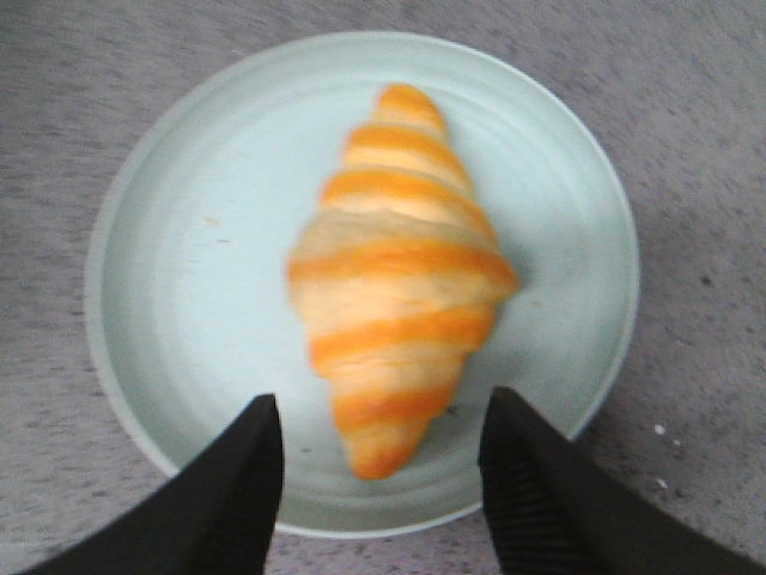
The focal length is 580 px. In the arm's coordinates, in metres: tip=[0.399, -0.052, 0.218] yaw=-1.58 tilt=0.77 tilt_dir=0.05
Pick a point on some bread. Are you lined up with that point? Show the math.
Bread: at (395, 282)
Spot straight below the gripper: (405, 473)
Error right in the picture ≈ -0.001 m
Error up in the picture ≈ 0.056 m
Picture right, in the arm's axes = (cos(yaw), sin(yaw)) = (cos(-1.58), sin(-1.58)) = (-0.009, -1.000)
Picture up, in the arm's axes = (-sin(yaw), cos(yaw)) = (1.000, -0.009)
Move = error right · picture right + error up · picture up = -0.001 · (-0.009, -1.000) + 0.056 · (1.000, -0.009) = (0.056, 0.000) m
New position = tip + move = (0.399, -0.052) + (0.056, 0.000) = (0.455, -0.052) m
Length of the move = √(0.056² + 0.000²) = 0.056 m
Lined up (within 0.02 m)? 0.056 ≥ 0.02, so no
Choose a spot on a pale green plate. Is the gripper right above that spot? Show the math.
Pale green plate: at (169, 265)
Spot straight below the gripper: (405, 473)
Error right in the picture ≈ -0.095 m
Error up in the picture ≈ 0.085 m
Picture right, in the arm's axes = (cos(yaw), sin(yaw)) = (cos(-1.58), sin(-1.58)) = (-0.009, -1.000)
Picture up, in the arm's axes = (-sin(yaw), cos(yaw)) = (1.000, -0.009)
Move = error right · picture right + error up · picture up = -0.095 · (-0.009, -1.000) + 0.085 · (1.000, -0.009) = (0.086, 0.094) m
New position = tip + move = (0.399, -0.052) + (0.086, 0.094) = (0.485, 0.042) m
Length of the move = √(0.086² + 0.094²) = 0.127 m
Lined up (within 0.02 m)? 0.127 ≥ 0.02, so no
